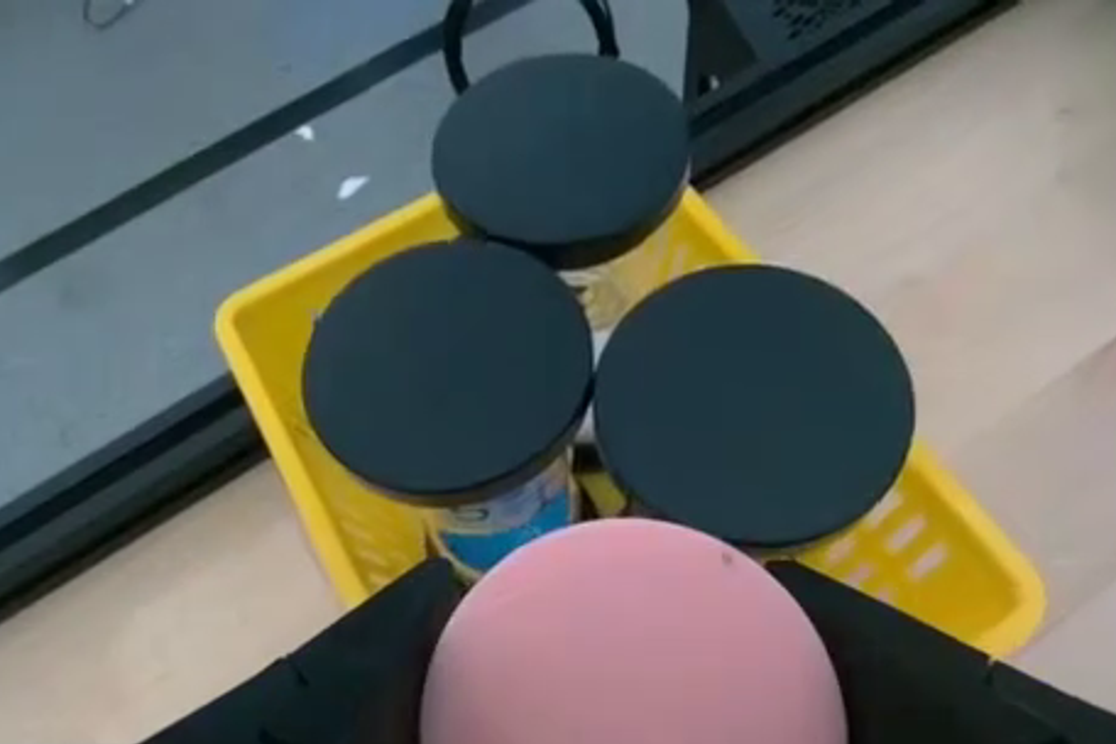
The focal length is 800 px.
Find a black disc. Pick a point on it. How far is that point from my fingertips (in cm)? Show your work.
Where the fingertips would meet: at (606, 587), depth ≈ 11.0 cm
Black disc: at (752, 370), depth ≈ 11.3 cm
Forward = object depth - fingertip depth = 11.3 - 11.0 = 0.3 cm
Right of the fingertips ≈ 2.1 cm
Down from the fingertips ≈ -3.0 cm
Straight-line distance = sqrt(forward^2 + right^2 + down^2) = sqrt(0.3^2 + 2.1^2 + (-3.0)^2) = 3.7 cm
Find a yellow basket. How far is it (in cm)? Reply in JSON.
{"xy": [926, 551], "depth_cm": 15.5}
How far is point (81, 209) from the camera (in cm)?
138.5
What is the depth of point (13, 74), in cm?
155.6
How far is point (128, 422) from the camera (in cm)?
118.0
